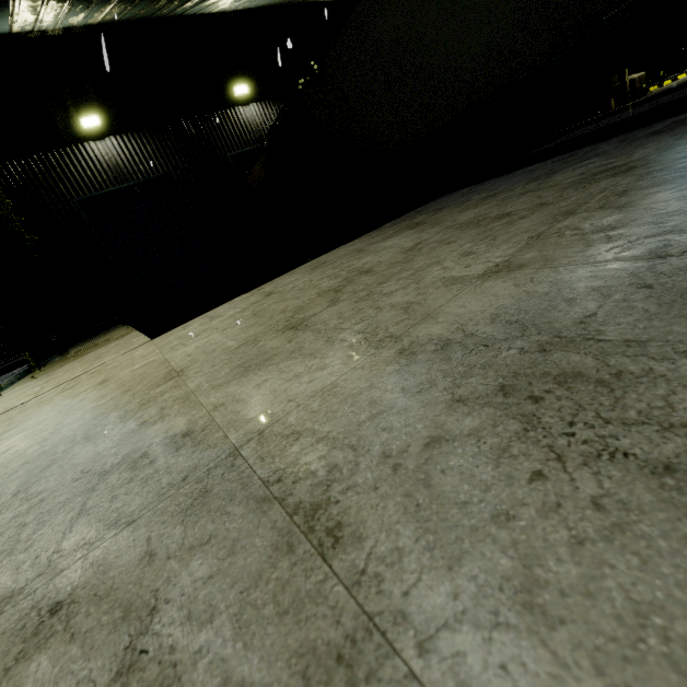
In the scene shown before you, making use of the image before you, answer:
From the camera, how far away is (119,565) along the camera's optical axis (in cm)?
76

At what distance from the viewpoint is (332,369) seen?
127 centimetres

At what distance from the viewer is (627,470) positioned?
1.67 feet

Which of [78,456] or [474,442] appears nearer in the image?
[474,442]

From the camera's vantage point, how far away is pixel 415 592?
0.48 meters

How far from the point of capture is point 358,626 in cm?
47

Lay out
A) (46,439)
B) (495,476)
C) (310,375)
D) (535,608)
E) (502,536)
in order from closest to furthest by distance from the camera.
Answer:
(535,608) → (502,536) → (495,476) → (310,375) → (46,439)

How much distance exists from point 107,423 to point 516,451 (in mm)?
1894

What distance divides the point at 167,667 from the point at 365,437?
51 centimetres

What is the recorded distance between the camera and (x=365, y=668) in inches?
16.5

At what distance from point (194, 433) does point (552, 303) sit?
125 cm

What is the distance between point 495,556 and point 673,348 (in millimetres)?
571

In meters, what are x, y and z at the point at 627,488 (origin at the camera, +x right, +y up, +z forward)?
(0.40, -0.20, 0.49)

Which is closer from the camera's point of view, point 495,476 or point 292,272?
point 495,476

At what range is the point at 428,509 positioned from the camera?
1.92ft

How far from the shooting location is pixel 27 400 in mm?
3622

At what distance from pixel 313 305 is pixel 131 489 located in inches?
60.7

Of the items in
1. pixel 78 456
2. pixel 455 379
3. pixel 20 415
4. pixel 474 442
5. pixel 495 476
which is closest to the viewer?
pixel 495 476

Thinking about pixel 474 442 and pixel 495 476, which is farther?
pixel 474 442

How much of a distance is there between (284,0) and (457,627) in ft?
51.7

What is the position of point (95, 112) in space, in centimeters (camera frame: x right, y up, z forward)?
(-736, 687, 1037)

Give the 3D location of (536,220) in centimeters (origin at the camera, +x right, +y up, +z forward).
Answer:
(113, 72, 206)

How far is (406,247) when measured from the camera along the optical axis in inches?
117
